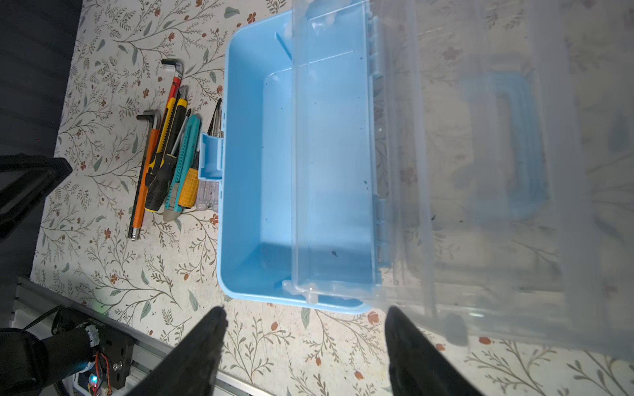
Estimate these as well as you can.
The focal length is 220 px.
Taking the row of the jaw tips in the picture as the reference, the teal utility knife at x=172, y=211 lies above it.
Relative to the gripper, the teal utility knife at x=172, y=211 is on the left.
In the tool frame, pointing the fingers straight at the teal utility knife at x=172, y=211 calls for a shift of 19.7 centimeters left and 8.6 centimeters down.
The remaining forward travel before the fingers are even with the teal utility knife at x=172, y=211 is 22.8 centimeters.
